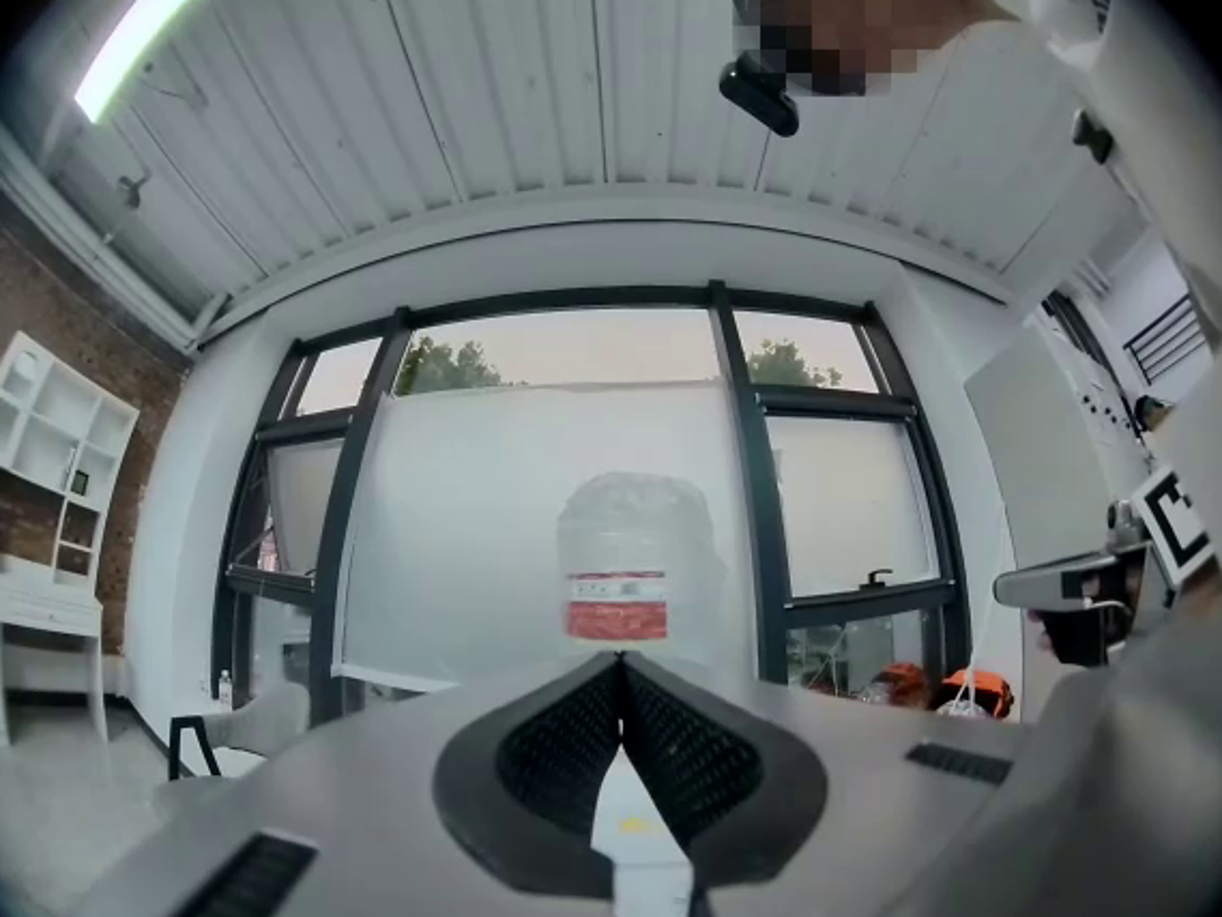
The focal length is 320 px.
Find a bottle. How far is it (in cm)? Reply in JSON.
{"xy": [621, 561], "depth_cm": 46.8}
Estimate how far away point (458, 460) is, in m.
1.24
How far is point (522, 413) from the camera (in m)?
1.29
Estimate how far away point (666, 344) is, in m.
1.40
